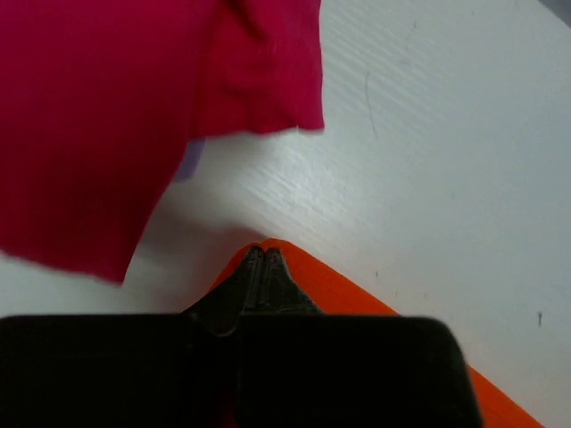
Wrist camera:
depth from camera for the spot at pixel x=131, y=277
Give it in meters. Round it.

The depth is 0.20 m.

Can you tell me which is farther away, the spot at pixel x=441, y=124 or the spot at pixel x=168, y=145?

That's the spot at pixel x=441, y=124.

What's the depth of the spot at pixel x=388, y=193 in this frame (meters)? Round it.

Approximately 0.22 m.

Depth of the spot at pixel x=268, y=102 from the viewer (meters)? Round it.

About 0.09 m.

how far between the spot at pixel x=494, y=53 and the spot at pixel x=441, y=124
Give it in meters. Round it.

roughly 0.06 m

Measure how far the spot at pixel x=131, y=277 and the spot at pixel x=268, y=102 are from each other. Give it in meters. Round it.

I get 0.15 m.

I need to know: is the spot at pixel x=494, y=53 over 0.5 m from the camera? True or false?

False.

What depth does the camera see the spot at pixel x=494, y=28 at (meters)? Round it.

About 0.22 m.

